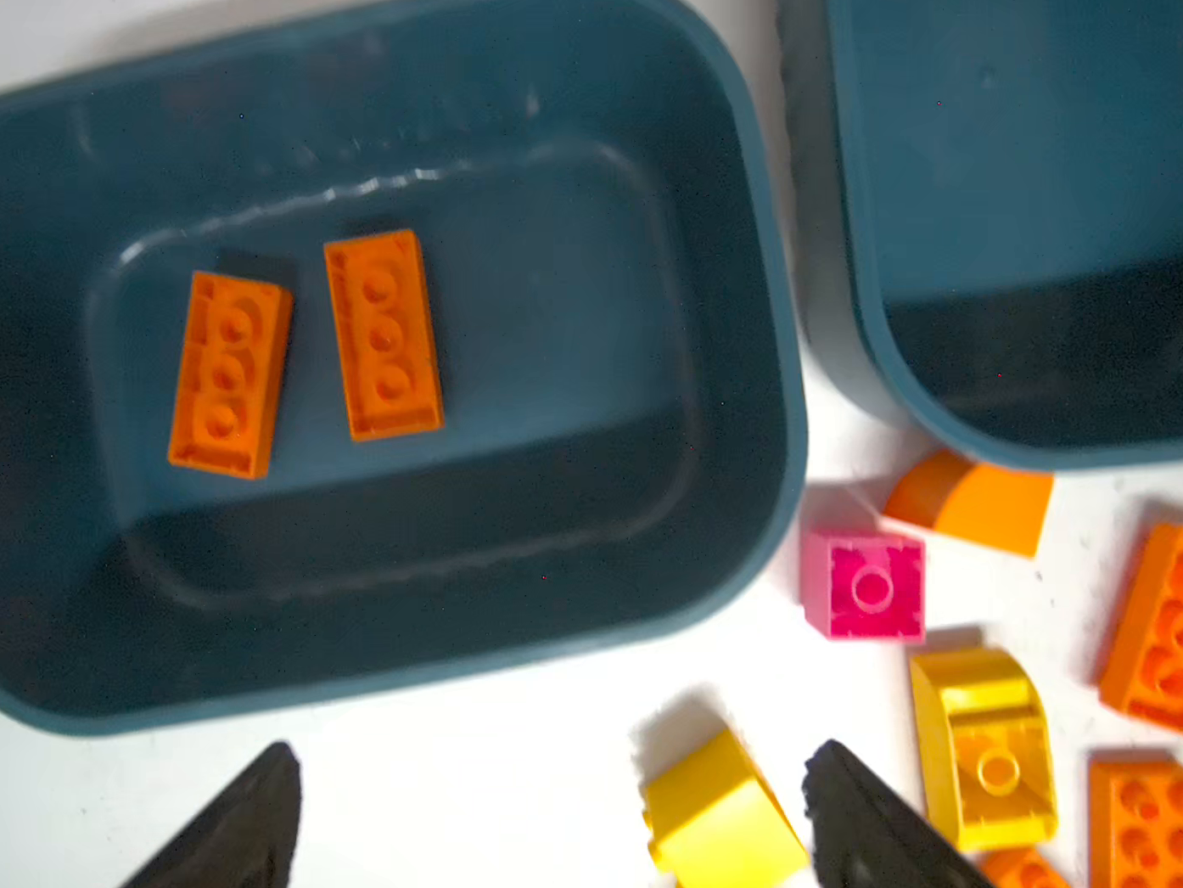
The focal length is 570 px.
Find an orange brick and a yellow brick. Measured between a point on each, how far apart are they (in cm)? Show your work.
Orange brick: at (375, 269), depth ≈ 19.9 cm
Yellow brick: at (726, 842), depth ≈ 18.5 cm
Difference across the image ≈ 21.2 cm
Depth difference = 19.9 − 18.5 = 1.4 cm
Total distance = √(difference across the image² + depth difference²) = √(21.2² + 1.4²) = 21.2 cm
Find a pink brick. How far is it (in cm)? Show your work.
Pixel: (861, 570)
Opposite edges: (860, 638), (865, 533)
Size in pixels = √((865 − 860)² + (638 − 533)²) = 105 px
Real size ≈ 3.3 cm
Distance = focal length × real size / size in pixels = 570 × 3.3 / 105 = 17.9 cm
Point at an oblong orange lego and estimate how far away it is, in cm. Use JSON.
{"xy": [963, 499], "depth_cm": 17.8}
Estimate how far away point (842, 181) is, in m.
0.14
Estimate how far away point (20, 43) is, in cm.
21.9
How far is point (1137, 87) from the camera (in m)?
0.20
